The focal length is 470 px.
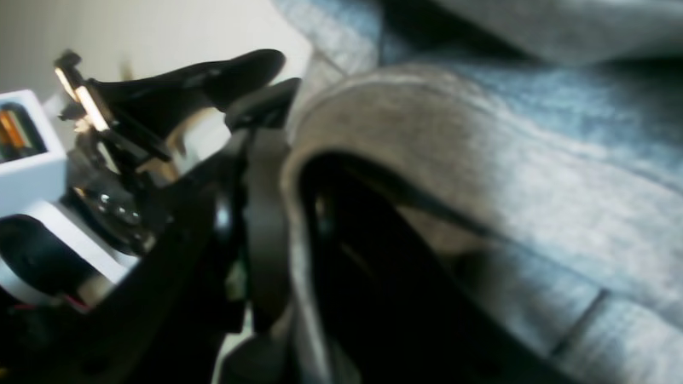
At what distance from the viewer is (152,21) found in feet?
1.01

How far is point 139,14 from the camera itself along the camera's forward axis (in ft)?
1.05

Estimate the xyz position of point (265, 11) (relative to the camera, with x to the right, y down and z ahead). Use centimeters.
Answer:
(-4.1, -9.7, 24.9)

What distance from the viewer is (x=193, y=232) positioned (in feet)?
0.28

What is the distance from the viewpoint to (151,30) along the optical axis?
30.9cm

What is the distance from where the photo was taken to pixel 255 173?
0.323 ft

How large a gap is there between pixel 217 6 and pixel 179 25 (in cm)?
3.7

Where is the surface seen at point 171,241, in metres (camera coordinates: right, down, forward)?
(-0.031, 0.009, 0.082)

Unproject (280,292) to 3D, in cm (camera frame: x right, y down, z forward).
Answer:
(-1.3, 2.0, 9.3)

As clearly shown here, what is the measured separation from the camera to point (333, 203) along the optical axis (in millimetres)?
94

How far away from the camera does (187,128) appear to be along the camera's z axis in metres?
0.28

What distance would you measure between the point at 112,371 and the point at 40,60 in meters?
0.45

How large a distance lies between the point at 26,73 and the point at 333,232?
1.514ft

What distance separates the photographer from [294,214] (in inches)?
3.67

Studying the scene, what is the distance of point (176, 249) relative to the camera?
8.0 cm
